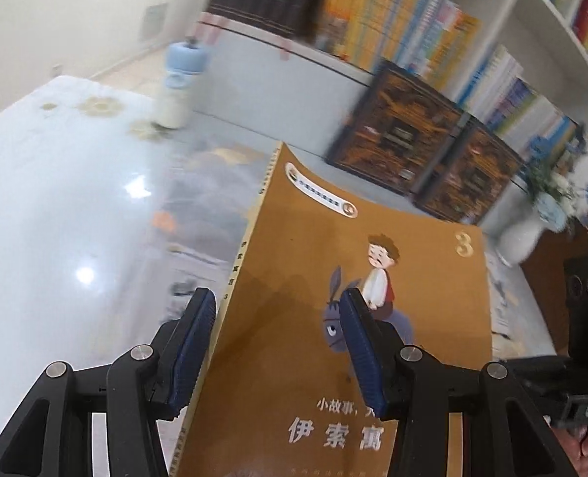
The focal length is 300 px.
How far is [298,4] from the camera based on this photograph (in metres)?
0.39

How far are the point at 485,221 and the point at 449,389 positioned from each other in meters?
0.80

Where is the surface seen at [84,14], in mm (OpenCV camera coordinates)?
(-1309, -1400, 1156)

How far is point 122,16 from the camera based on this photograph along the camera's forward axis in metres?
1.57

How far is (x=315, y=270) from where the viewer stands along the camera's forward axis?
151mm

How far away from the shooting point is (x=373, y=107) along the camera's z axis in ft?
1.60

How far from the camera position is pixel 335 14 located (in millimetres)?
429

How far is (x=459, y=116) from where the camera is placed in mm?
486

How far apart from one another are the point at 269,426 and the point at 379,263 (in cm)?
11.2

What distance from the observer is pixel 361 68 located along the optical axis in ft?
1.64

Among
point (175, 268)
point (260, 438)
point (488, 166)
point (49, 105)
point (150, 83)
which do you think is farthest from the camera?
point (150, 83)

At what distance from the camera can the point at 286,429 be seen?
0.341ft

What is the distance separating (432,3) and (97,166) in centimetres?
62.9

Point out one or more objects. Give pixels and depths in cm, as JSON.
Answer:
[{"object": "brown book", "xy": [288, 348], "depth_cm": 12.4}]

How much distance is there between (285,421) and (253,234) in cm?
8.5

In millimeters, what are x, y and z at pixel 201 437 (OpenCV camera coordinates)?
(-33, 74, 90)

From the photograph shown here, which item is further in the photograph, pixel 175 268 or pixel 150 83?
pixel 150 83

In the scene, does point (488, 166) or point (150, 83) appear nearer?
point (488, 166)
